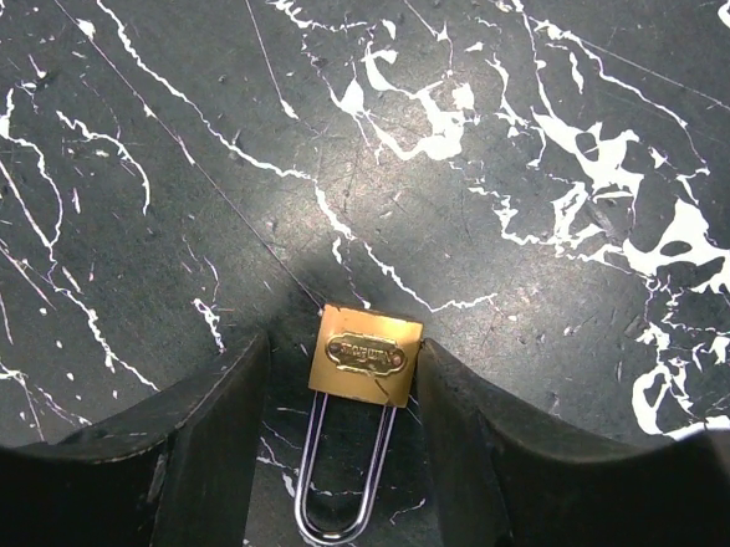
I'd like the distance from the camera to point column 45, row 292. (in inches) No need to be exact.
6 inches.
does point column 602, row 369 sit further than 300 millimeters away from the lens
Nope.
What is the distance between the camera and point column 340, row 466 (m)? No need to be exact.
0.15 meters.
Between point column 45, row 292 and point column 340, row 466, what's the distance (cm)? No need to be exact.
11 centimeters.
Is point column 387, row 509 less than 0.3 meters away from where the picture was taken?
Yep.
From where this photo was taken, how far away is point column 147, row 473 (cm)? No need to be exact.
6 centimeters.
